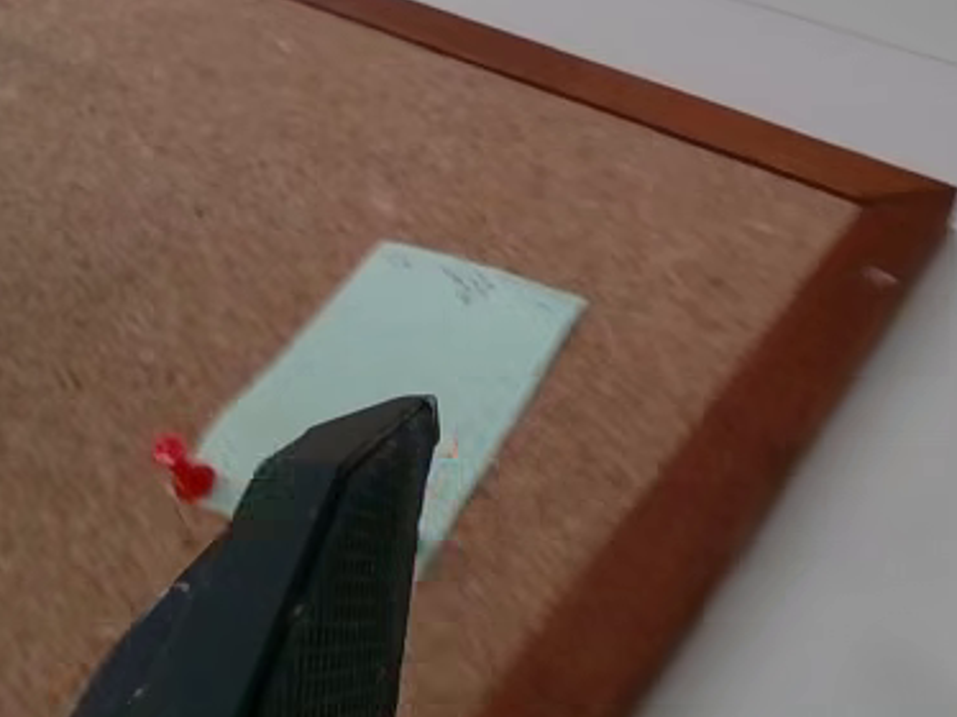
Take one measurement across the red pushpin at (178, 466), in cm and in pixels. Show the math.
Real span ≈ 1.2 cm
Edges: (157, 445), (206, 494)
Span in pixels = √((206 - 157)² + (494 - 445)²) = 69 px
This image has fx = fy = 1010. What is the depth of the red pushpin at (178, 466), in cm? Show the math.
Depth = focal length × real span / span in pixels = 1010 × 1.2 / 69 = 17.6 cm
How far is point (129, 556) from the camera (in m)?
0.167
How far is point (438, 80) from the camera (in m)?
0.276
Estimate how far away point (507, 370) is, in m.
0.199
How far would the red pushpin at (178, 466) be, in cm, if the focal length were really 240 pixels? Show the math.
Depth = focal length × real span / span in pixels = 240 × 1.2 / 69 = 4.2 cm
